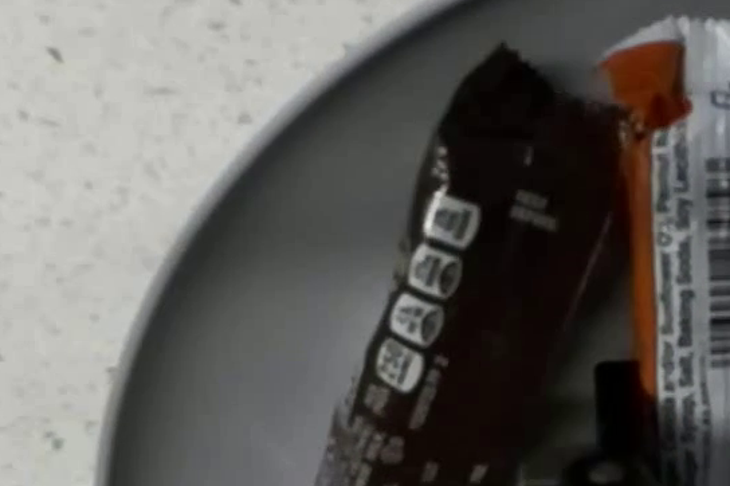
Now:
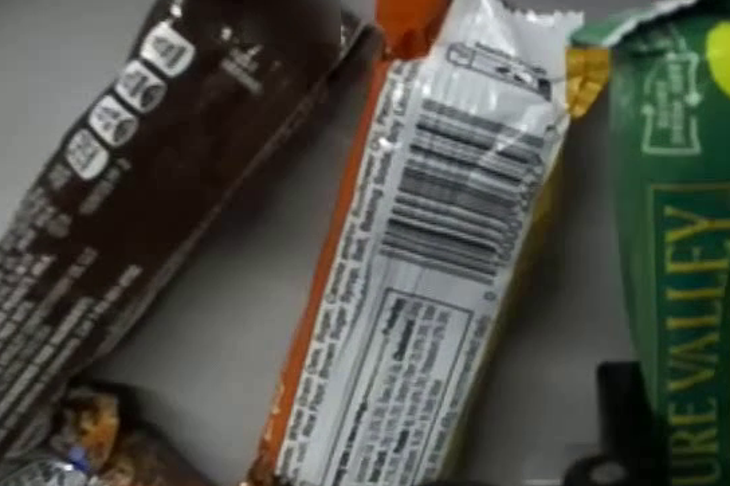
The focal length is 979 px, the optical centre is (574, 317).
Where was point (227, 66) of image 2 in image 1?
[517, 213]
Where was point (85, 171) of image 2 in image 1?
[403, 383]
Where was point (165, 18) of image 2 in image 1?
[437, 186]
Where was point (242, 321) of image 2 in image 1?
hidden
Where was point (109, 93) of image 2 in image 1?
[403, 290]
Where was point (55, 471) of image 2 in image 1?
out of view
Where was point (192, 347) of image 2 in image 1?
out of view
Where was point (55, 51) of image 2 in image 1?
[315, 263]
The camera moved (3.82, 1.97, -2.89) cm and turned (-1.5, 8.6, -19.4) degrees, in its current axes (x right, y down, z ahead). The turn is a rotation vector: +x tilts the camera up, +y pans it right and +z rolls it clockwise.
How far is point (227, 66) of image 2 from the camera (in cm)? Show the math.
Match in image 1: (517, 213)
Lens distortion: small
Corrected for the turn = (517, 213) rotated by (1.5, -8.6, 19.4) degrees = (413, 147)
Shift in x = 413 − 227 = 186 px
Pixels from centre = 413 − 574 = -161 px
Depth = (focal length × move right − pixels from centre × move ahead) / shift = (979 × 3.82 − (-161) × (-2.89)) / 186 = (3739.78 − 465.29) / 186 = 3274.49 / 186 = 17.6 cm
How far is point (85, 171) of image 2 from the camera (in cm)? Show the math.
Match in image 1: (403, 383)
Lens distortion: small
Corrected for the turn = (403, 383) rotated by (1.5, -8.6, 19.4) degrees = (241, 272)
Shift in x = 241 − 85 = 156 px
Pixels from centre = 241 − 574 = -333 px
Depth = (focal length × move right − pixels from centre × move ahead) / shift = (979 × 3.82 − (-333) × (-2.89)) / 156 = (3739.78 − 962.37) / 156 = 2777.41 / 156 = 17.8 cm
